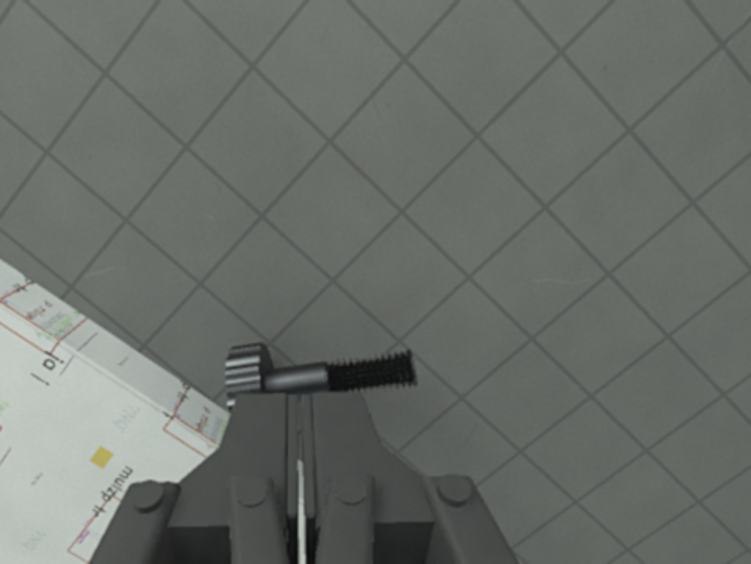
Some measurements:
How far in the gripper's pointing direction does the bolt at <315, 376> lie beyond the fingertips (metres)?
0.026 m.
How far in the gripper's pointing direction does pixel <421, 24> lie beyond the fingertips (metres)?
0.061 m.
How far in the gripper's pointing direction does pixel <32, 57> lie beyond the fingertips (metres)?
0.065 m.
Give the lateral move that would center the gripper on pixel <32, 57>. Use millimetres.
63 mm to the left.
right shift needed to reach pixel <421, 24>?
Yes.
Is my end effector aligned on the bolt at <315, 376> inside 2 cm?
Yes.
